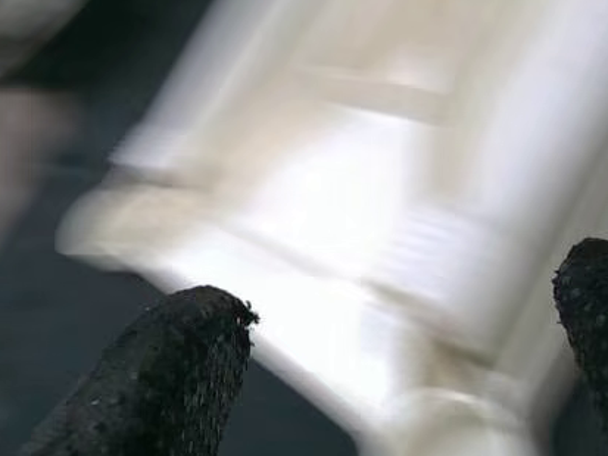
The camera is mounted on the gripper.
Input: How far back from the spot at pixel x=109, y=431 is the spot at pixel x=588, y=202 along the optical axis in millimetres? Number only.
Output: 139
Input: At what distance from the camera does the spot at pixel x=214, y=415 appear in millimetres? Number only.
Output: 88
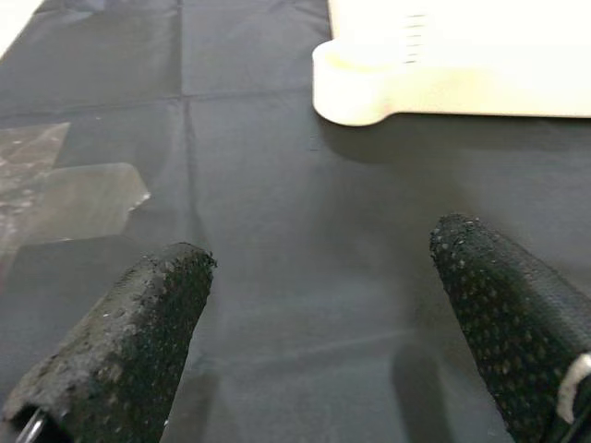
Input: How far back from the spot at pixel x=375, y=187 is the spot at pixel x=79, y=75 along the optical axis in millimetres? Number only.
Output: 95
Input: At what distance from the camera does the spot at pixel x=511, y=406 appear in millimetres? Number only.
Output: 69
